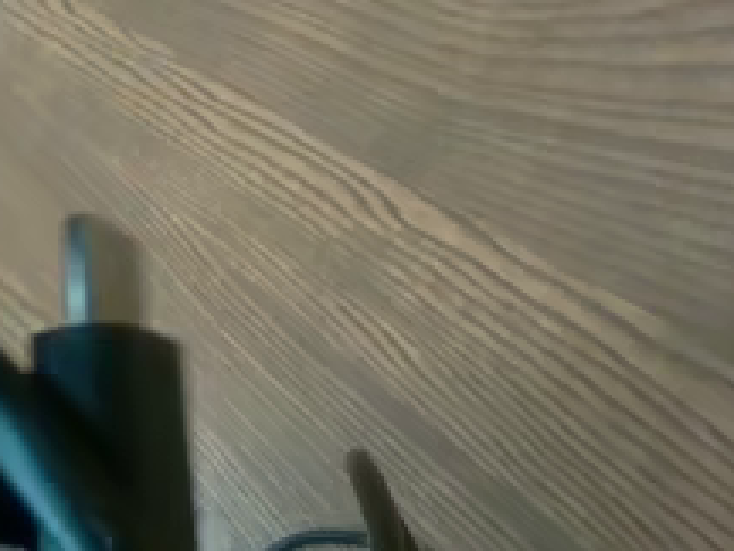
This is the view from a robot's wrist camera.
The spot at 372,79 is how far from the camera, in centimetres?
~50.6 centimetres.
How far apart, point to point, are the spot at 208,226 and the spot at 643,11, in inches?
~9.0 inches.
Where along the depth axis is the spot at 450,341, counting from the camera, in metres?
~0.420 metres.
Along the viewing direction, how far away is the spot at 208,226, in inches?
~21.5 inches.
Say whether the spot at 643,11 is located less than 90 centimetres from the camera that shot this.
Yep.
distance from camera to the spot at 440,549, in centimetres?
~38.8 centimetres.
